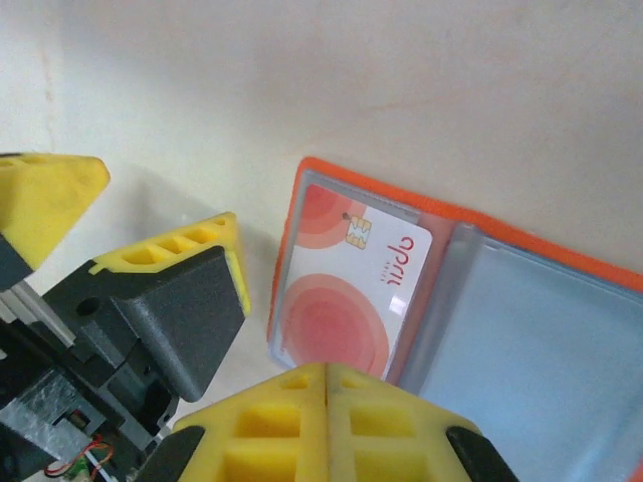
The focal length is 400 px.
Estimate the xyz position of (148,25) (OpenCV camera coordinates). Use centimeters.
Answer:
(-9.1, -11.4, 20.7)

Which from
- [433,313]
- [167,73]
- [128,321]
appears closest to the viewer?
[128,321]

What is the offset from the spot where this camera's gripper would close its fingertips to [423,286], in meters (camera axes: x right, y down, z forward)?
(0.035, -0.018, 0.046)

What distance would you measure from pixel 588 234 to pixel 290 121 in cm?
11.6

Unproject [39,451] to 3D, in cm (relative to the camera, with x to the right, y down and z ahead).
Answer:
(-8.4, 6.3, 11.8)

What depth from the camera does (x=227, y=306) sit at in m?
0.14

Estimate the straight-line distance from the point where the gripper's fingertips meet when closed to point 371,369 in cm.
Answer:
6.9

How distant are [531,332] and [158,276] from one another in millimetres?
115

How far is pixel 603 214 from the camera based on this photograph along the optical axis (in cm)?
11.3

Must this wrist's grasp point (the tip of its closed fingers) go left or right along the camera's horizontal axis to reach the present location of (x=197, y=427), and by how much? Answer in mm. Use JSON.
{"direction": "left", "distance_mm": 21}

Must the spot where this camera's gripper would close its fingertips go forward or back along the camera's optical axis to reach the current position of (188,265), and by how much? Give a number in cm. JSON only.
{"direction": "forward", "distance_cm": 2.8}

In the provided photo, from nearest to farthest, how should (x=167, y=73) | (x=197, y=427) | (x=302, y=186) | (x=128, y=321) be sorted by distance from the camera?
(x=197, y=427), (x=128, y=321), (x=302, y=186), (x=167, y=73)

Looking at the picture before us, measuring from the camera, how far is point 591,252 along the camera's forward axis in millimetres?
116

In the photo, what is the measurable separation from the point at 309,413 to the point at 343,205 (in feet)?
0.31

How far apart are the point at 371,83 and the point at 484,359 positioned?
105mm

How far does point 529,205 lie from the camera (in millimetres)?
123

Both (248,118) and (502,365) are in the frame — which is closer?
(502,365)

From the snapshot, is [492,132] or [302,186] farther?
[302,186]

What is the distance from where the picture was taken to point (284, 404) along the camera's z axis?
0.07 metres

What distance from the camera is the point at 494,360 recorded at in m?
0.13

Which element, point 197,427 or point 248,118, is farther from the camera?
point 248,118

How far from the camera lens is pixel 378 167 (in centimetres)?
14.9

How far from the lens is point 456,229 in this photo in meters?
0.13

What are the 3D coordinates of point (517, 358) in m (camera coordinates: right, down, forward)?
(0.064, 0.038, 0.126)

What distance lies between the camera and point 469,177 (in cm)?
13.2

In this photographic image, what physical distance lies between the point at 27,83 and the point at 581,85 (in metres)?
0.36

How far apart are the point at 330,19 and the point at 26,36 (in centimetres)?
26.1
